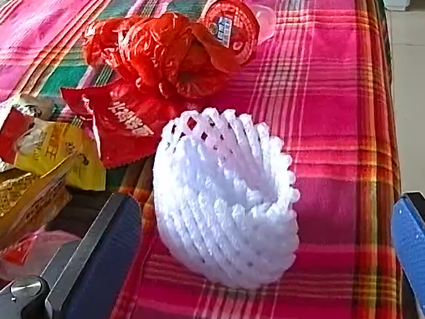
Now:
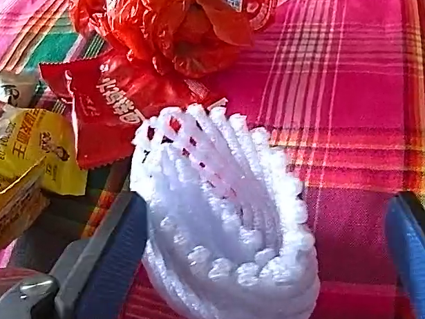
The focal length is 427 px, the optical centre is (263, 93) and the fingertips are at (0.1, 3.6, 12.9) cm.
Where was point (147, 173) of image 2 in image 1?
[170, 159]
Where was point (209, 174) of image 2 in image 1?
[221, 156]
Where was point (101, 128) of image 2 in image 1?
[118, 138]
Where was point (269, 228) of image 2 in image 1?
[265, 198]
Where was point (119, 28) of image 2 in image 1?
[133, 58]
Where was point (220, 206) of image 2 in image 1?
[231, 176]
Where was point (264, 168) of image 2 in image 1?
[263, 151]
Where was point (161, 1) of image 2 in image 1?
[169, 38]
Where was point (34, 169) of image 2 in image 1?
[59, 170]
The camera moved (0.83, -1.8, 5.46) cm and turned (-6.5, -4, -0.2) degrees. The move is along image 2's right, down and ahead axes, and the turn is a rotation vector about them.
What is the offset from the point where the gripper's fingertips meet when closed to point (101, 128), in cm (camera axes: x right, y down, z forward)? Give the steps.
Same point in image 1: (118, 138)
Lens distortion: large, but it mostly cancels out here
Without the rotation = (118, 138) rotated by (6.5, 4, 0.2) degrees = (151, 89)
Parallax in x = 151 - 101 = 50 px
Pixels from centre = 151 - 263 = -112 px
Depth = (focal length * move right - pixels from centre * move ahead) / parallax = (427 * 0.83 - (-112) * 5.46) / 50 = (354.41 - (-611.52)) / 50 = 965.93 / 50 = 19.3 cm
Right of the camera ~ -7.7 cm
Down from the camera ~ 1.7 cm
From the fingertips = (right, down, depth) - fingertips = (-7.7, 1.7, 19.3) - (0.1, 3.6, 12.9) = (-7.8, -1.9, 6.4) cm
Between the fingers? no
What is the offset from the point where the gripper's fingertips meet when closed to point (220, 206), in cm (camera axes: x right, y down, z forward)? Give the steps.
Same point in image 1: (231, 176)
Lens distortion: small
Without the rotation = (231, 176) rotated by (6.5, 4, 0.2) degrees = (261, 126)
Parallax in y = 126 - 206 = -80 px
Pixels from centre = 126 - 93 = 33 px
Depth = (focal length * move down - pixels from centre * move ahead) / parallax = (427 * (-1.8) - 33 * 5.46) / (-80) = (-768.6 - 180.18) / (-80) = -948.78 / (-80) = 11.9 cm
Right of the camera = (x - centre x) * depth / focal length = (220 - 263) * 11.9 / 427 = -1.2 cm
Down from the camera = (y - centre y) * depth / focal length = (206 - 93) * 11.9 / 427 = 3.1 cm
From the fingertips = (right, down, depth) - fingertips = (-1.2, 3.1, 11.9) - (0.1, 3.6, 12.9) = (-1.3, -0.5, -1.0) cm
Between the fingers? yes
